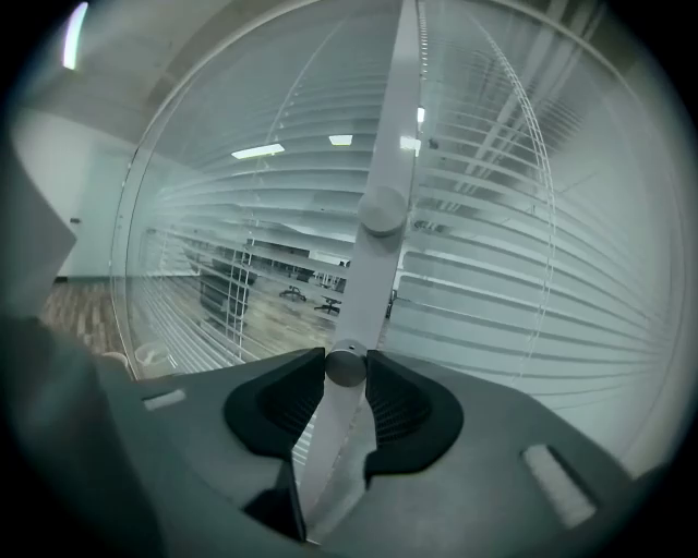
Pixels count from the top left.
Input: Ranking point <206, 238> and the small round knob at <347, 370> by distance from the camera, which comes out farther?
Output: point <206, 238>
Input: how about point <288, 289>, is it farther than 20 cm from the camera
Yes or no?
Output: no
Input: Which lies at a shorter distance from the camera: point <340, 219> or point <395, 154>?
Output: point <395, 154>
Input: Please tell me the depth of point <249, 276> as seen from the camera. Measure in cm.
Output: 18.8 cm
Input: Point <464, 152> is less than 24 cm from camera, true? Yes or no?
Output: yes
